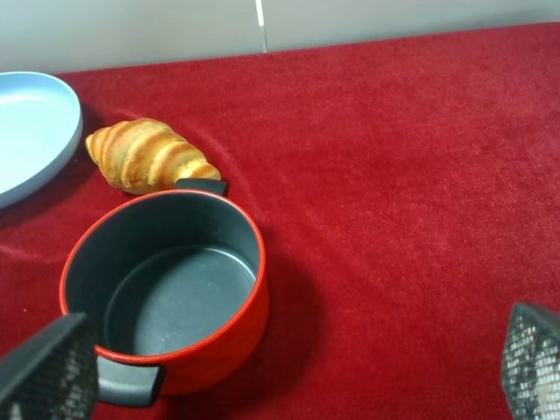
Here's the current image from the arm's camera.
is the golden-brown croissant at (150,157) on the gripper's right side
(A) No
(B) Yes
A
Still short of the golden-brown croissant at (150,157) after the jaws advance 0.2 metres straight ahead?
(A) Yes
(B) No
A
